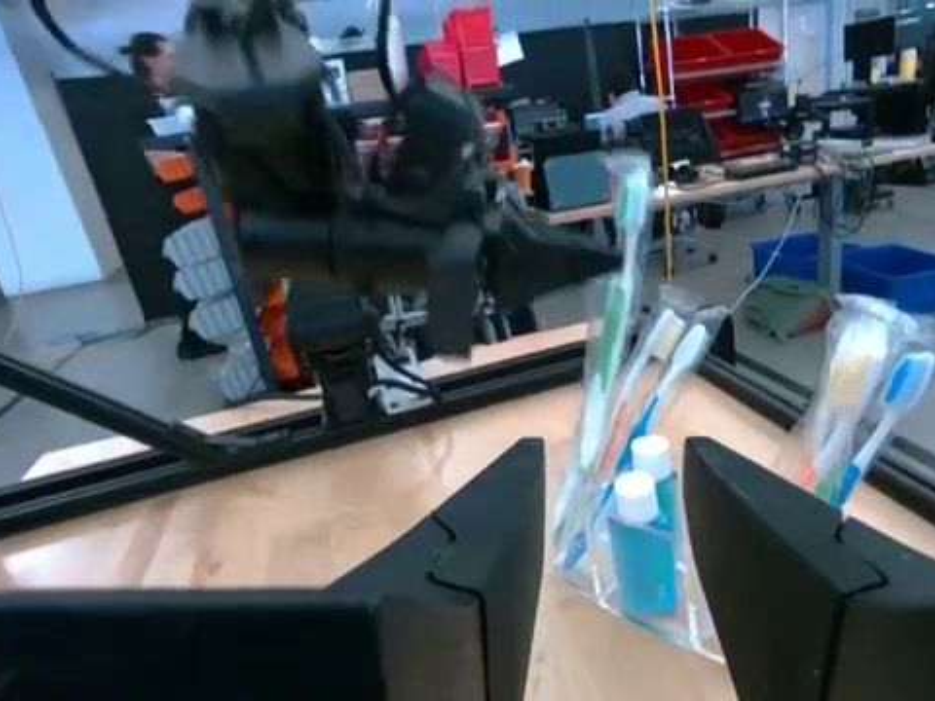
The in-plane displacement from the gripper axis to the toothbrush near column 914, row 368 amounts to 15.7 cm right and 5.3 cm down.
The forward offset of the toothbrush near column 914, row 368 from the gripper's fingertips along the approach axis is 17.5 cm.
